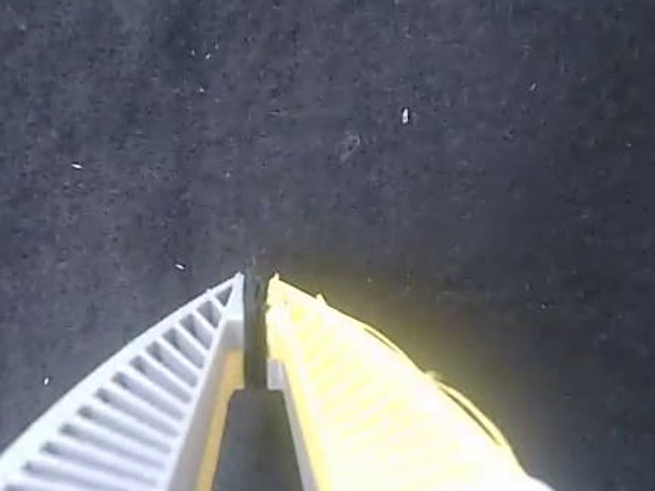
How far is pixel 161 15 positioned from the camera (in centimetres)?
17.0

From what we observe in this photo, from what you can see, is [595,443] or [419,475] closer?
[419,475]

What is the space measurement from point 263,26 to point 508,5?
0.197 feet

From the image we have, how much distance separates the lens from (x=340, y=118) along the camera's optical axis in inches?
6.30

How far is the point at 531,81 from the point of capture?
0.159 metres

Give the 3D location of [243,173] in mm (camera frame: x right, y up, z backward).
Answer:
(-20, 17, -159)

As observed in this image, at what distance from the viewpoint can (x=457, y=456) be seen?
90 millimetres

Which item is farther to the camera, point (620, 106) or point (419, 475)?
point (620, 106)

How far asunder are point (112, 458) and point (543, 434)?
0.299 feet

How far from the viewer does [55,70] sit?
0.165 meters

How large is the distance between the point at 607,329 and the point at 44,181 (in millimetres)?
129

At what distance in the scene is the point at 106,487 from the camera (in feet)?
0.292

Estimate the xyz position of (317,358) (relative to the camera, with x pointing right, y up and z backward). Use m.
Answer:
(-0.002, -0.019, -0.115)

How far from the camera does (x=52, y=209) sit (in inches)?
6.11

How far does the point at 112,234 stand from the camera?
154 mm

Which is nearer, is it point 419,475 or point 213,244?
point 419,475

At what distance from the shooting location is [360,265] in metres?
0.154

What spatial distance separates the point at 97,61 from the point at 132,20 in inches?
0.52

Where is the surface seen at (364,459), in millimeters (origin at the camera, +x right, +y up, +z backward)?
(5, -28, -91)
